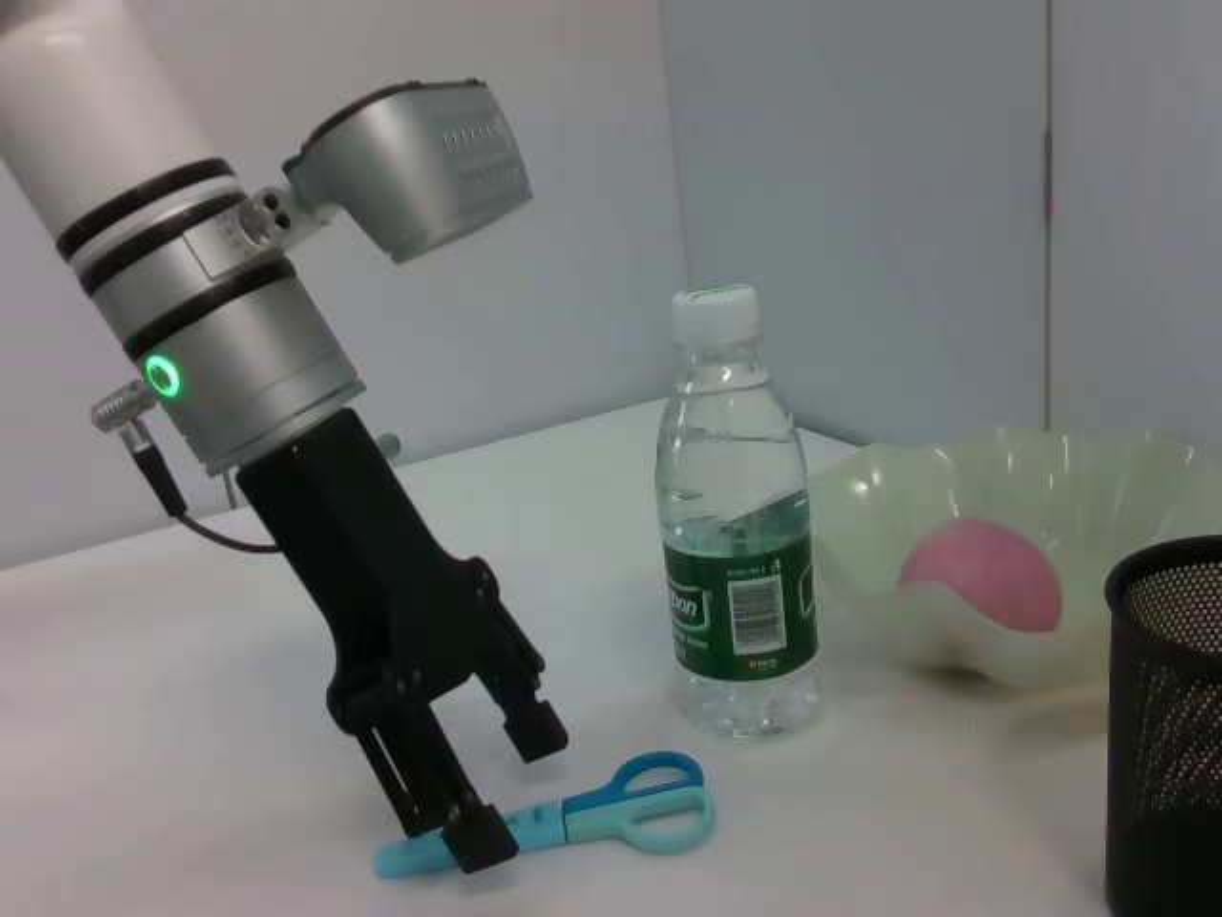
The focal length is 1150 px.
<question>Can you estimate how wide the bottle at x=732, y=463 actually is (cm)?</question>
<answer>~5.9 centimeters.</answer>
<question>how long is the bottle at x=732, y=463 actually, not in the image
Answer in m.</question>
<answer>~0.179 meters.</answer>
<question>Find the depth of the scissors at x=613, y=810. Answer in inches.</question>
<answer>~16.4 inches.</answer>
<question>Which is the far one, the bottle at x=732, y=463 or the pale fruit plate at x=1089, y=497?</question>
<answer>The pale fruit plate.</answer>
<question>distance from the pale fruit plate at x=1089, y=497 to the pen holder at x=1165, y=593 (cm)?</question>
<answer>~23.4 centimeters.</answer>
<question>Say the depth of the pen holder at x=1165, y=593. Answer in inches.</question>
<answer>~14.0 inches.</answer>
